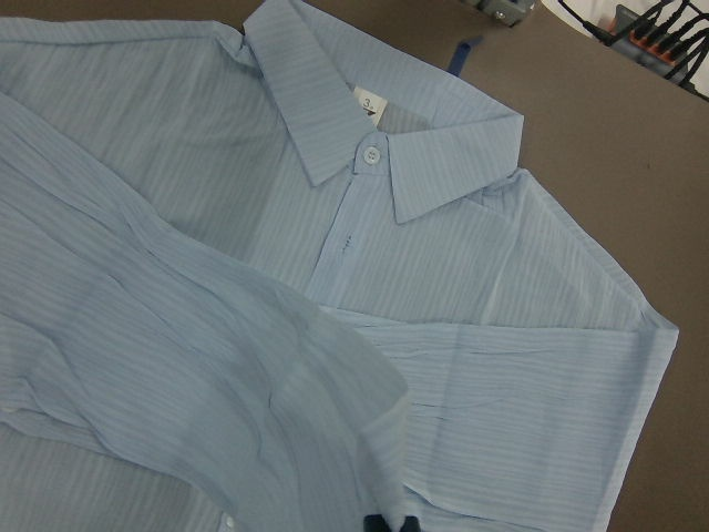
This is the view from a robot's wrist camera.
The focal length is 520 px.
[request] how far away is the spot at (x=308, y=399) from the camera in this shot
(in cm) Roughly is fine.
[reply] I'd estimate 24 cm.
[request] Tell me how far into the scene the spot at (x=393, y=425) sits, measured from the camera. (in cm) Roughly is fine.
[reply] It's about 19 cm away.
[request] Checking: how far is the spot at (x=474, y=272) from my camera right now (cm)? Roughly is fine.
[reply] The spot at (x=474, y=272) sits about 38 cm away.
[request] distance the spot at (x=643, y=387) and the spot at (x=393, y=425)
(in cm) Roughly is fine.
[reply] That's roughly 29 cm.
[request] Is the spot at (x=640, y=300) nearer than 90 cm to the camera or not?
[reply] Yes.
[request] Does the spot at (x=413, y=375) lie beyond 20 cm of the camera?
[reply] Yes.
